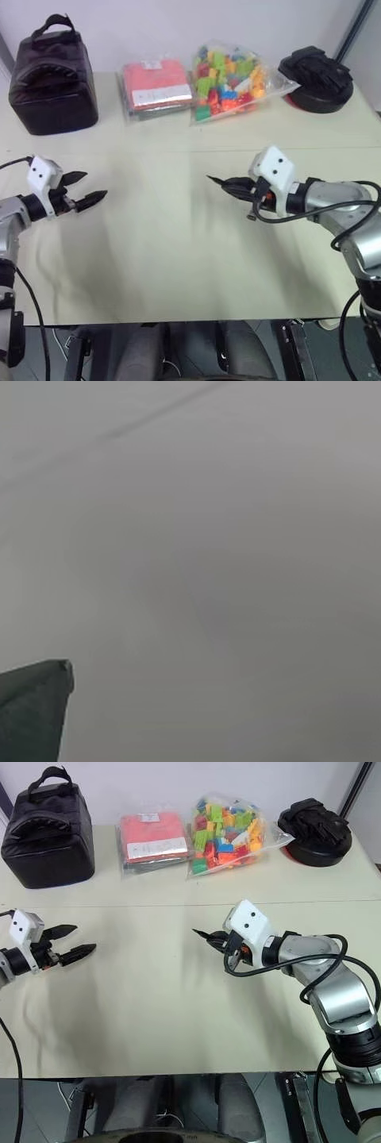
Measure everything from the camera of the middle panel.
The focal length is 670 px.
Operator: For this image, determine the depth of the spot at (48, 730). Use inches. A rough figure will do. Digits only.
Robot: 4
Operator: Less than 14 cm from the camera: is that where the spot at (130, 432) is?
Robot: no
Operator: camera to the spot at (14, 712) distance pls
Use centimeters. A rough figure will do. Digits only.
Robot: 8
